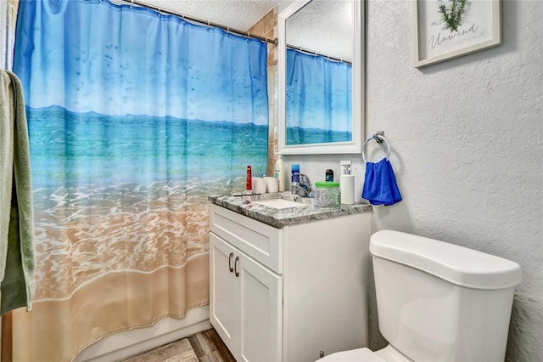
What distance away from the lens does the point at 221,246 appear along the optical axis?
4.81 ft

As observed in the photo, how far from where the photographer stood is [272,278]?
1022 mm

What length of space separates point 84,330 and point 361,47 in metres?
1.99

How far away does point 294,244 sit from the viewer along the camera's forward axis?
1.01 m

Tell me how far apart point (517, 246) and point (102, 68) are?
1906mm

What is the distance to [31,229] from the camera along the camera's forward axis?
2.76 ft

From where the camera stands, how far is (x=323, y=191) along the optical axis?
1.20 m

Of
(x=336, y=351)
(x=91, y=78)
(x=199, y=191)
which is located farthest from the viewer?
(x=199, y=191)

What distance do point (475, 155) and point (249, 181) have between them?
45.9 inches

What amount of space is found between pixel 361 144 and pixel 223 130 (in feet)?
2.91

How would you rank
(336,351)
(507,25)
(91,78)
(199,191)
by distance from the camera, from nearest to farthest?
(507,25) → (336,351) → (91,78) → (199,191)

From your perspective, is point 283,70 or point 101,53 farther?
point 283,70

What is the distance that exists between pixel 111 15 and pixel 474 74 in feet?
5.53

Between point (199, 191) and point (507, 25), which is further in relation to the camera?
point (199, 191)

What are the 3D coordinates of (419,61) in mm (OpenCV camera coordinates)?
(576, -464, 1017)

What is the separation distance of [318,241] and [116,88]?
130 cm

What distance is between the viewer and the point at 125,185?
4.74 feet

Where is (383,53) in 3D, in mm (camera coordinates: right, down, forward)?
(501, -570, 1174)

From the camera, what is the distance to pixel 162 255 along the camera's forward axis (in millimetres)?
1559

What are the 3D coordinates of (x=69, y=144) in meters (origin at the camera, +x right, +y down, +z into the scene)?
(-1.00, -0.18, 1.30)

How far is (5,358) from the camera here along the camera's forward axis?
4.00 ft

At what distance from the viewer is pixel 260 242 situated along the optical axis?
1117 millimetres

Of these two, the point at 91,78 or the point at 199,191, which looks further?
the point at 199,191
